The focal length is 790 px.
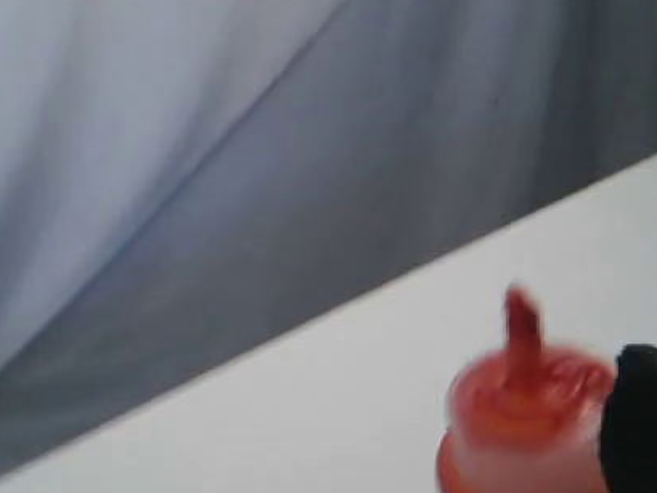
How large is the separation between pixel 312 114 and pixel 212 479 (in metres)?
0.66

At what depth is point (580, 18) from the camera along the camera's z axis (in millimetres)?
1235

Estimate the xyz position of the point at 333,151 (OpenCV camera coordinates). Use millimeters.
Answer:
(7, -136, 1132)

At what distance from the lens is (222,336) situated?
1130mm

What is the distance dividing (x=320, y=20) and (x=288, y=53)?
6.4 centimetres

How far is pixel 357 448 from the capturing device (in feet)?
1.73

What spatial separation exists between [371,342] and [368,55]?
59.8 centimetres

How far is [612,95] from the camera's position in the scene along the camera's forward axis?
1.31m

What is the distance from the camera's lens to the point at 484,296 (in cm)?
63.9

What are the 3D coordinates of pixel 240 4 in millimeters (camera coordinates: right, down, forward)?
(-113, -311, 1004)

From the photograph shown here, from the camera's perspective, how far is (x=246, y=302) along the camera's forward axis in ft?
3.71

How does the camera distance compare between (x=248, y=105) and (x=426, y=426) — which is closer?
(x=426, y=426)

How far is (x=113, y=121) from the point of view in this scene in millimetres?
980

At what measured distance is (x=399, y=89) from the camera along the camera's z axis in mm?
1149

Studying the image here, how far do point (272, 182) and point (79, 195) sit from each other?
26.5 cm

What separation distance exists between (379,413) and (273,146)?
60.6 cm

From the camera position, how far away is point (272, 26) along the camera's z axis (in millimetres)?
1035

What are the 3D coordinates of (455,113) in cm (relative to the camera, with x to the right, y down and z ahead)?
(19.0, -20.1, 120.0)

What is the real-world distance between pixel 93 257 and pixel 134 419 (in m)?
0.45

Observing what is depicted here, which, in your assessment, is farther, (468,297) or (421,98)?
(421,98)

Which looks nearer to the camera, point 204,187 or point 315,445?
point 315,445
